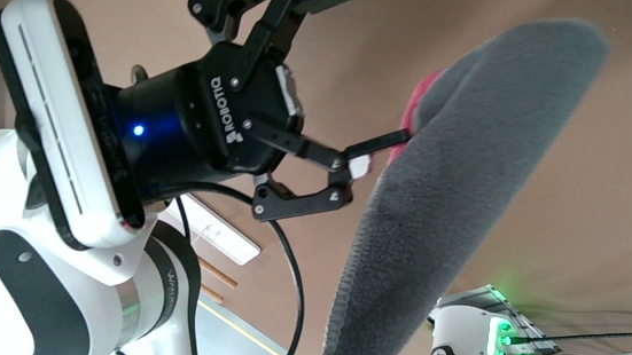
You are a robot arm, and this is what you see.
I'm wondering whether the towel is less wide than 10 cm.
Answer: Yes
